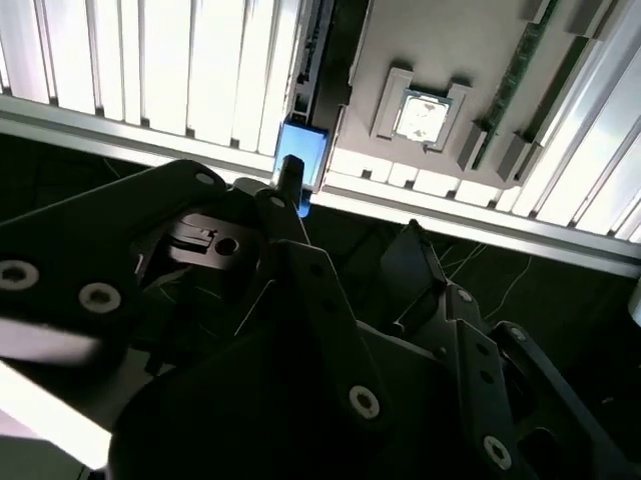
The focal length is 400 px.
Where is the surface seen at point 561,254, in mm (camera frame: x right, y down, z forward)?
(237, 16, 384)

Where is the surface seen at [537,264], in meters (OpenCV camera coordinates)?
(0.773, 0.093, 1.395)

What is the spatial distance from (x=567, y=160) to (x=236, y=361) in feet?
1.179

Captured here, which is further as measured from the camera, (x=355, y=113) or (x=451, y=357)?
(x=355, y=113)

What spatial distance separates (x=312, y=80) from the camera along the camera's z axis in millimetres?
167

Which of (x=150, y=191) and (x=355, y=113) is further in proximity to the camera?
(x=355, y=113)

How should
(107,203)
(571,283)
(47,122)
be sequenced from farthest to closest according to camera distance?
(571,283), (47,122), (107,203)

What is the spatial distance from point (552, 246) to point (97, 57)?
43.7 cm

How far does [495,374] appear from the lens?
87 millimetres

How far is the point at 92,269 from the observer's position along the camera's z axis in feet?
0.218

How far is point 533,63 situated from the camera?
287mm

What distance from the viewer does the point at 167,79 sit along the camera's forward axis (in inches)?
12.64

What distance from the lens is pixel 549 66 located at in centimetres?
28.8

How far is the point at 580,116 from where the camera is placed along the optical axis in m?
0.315

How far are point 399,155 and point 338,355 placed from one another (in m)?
0.285

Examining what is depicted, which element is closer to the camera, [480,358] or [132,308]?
[132,308]

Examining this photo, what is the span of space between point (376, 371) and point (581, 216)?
37.4 centimetres

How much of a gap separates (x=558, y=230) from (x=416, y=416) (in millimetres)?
365

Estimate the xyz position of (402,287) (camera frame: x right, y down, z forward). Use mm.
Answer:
(28, 17, 135)

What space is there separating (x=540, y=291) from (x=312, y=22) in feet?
5.116

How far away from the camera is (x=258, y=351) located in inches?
2.91

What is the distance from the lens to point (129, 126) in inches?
13.50

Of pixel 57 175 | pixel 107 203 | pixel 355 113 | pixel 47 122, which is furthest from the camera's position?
pixel 57 175
